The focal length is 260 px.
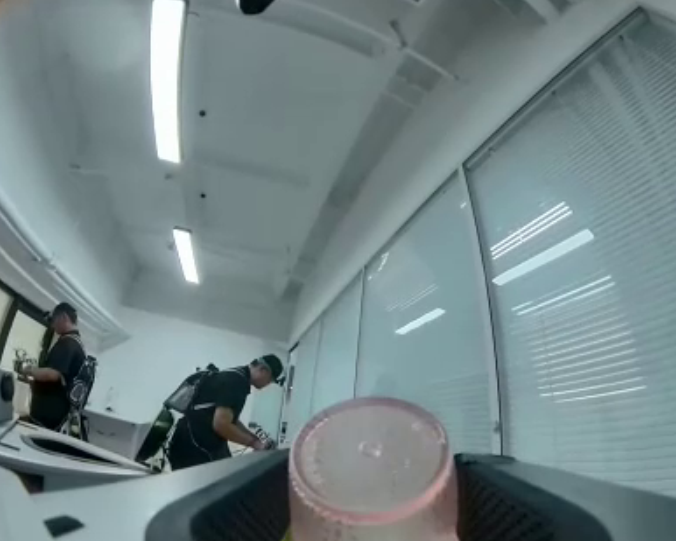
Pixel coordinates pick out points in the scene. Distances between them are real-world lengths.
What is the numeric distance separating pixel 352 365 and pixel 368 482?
66.98 inches

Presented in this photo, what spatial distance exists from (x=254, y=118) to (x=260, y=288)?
9.023ft

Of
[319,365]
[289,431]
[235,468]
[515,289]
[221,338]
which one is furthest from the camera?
[221,338]

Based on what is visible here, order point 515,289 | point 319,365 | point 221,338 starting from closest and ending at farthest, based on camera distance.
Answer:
point 515,289
point 319,365
point 221,338

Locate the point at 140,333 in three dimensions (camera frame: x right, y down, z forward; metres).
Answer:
(-2.957, 0.808, 3.467)

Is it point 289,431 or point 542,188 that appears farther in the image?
point 289,431

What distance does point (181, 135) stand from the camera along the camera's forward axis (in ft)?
5.446

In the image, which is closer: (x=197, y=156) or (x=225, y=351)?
(x=197, y=156)

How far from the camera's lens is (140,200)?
110.03 inches

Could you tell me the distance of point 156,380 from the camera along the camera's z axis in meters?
3.215

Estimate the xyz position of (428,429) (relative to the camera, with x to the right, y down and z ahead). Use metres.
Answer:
(0.029, 0.052, 0.073)

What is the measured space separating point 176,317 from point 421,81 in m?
4.165

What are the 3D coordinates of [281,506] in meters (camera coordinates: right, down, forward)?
(-0.021, 0.076, 0.065)

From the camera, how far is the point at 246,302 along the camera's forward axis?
4170mm

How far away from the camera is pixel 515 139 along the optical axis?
2.974 ft

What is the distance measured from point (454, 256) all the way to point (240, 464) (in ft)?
3.691

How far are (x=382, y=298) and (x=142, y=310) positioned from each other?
3.878 m

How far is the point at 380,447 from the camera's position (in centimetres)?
7.1

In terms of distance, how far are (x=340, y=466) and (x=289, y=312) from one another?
170.95 inches

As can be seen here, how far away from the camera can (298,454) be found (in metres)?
0.074

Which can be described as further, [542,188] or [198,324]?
[198,324]

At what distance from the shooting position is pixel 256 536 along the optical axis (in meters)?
0.052

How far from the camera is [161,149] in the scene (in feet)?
5.610
